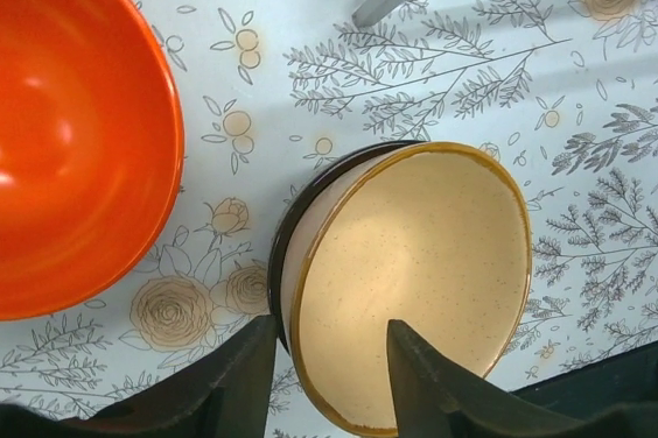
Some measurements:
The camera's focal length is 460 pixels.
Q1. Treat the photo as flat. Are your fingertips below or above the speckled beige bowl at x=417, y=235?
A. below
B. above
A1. A

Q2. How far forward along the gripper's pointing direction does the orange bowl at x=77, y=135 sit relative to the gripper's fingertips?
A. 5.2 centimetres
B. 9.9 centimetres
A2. A

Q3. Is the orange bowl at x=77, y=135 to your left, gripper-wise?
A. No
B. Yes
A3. B

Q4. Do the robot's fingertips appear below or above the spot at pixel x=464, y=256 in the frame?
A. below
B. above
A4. A

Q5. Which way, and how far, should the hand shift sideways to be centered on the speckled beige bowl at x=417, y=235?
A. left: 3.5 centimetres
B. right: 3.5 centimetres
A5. B

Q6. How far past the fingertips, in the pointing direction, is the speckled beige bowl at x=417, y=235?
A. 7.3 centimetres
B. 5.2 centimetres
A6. B

